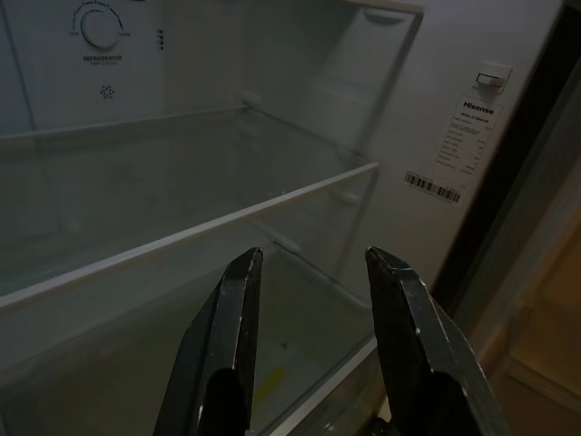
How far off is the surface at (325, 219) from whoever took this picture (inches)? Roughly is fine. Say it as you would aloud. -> Twenty-one inches.
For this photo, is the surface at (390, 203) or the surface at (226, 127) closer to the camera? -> The surface at (390, 203).
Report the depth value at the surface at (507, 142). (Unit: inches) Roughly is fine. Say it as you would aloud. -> Fourteen inches.
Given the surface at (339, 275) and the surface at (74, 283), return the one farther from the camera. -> The surface at (339, 275).
